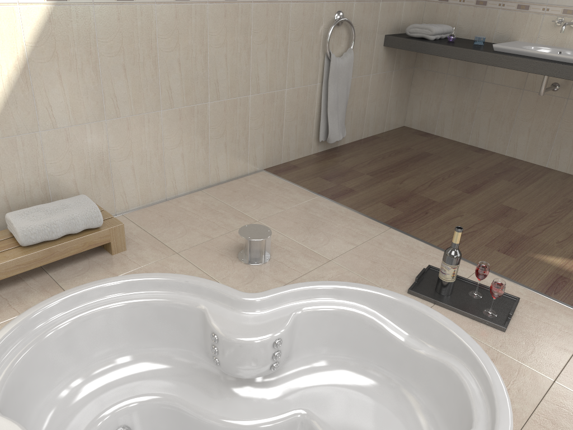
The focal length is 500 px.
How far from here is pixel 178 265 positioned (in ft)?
7.18

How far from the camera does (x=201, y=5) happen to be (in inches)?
97.8

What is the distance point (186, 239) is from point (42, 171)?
0.71 metres

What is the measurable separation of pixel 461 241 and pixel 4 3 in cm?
227

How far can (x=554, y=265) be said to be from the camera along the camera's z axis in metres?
2.38

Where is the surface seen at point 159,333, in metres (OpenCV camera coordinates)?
(-0.54, 0.51, 2.12)

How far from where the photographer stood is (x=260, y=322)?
1948mm

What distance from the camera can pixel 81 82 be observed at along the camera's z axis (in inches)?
86.4

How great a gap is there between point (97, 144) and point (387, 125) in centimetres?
253

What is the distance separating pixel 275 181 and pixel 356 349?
1.28 metres

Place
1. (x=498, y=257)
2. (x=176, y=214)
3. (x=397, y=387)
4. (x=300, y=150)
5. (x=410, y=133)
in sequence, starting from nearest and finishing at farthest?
(x=397, y=387)
(x=498, y=257)
(x=176, y=214)
(x=300, y=150)
(x=410, y=133)

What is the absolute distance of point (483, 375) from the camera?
1705 millimetres

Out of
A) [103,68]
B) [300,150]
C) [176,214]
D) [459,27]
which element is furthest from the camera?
[459,27]

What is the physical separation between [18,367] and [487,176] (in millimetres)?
2937

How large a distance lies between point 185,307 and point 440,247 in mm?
1277

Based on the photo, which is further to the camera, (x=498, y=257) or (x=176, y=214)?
(x=176, y=214)

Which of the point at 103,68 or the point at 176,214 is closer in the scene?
the point at 103,68

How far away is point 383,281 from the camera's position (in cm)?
217

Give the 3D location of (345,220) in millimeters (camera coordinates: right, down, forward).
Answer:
(318, 29, 2670)

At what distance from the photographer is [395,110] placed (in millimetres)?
4149

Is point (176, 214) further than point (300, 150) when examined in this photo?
No

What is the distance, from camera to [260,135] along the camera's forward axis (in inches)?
123

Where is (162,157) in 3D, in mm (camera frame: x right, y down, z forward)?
(-660, -309, 2643)
